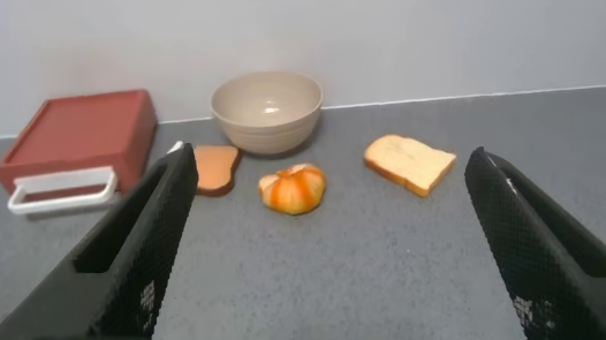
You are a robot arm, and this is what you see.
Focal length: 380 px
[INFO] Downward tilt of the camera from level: 40°
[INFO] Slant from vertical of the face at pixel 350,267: 90°
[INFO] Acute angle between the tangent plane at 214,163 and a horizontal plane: 0°
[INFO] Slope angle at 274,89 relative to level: 59°
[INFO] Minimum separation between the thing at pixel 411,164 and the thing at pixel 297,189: 0.090 metres
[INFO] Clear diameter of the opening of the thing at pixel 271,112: 0.184 metres
